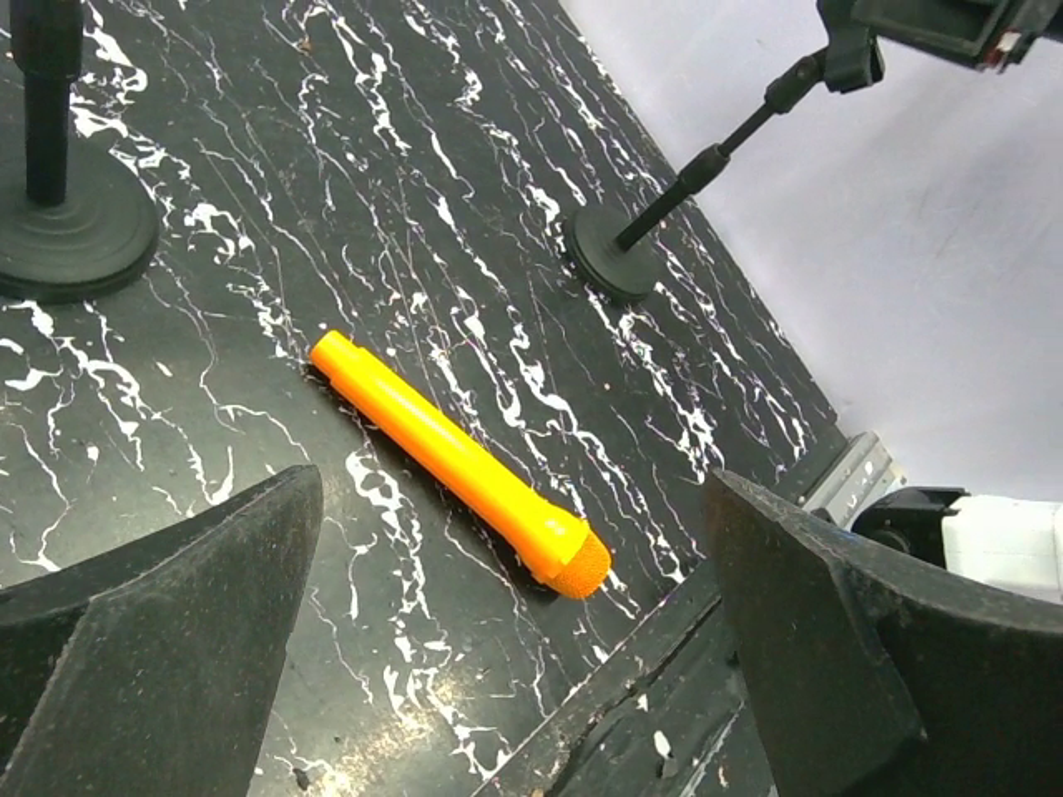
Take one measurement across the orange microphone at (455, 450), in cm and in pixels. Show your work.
Real span ≈ 23.1 cm
Endpoints: (329, 332), (598, 585)
Span in the image = √((598 − 329)² + (585 − 332)²) = 369 px
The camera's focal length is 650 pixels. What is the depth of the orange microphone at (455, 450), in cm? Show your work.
Depth = focal length × real span / span in the image = 650 × 23.1 / 369 = 40.7 cm
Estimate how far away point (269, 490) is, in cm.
12.1
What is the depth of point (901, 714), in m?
0.074
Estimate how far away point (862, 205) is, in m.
0.694
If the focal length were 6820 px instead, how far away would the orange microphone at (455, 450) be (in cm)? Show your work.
Depth = focal length × real span / span in the image = 6820 × 23.1 / 369 = 426.9 cm
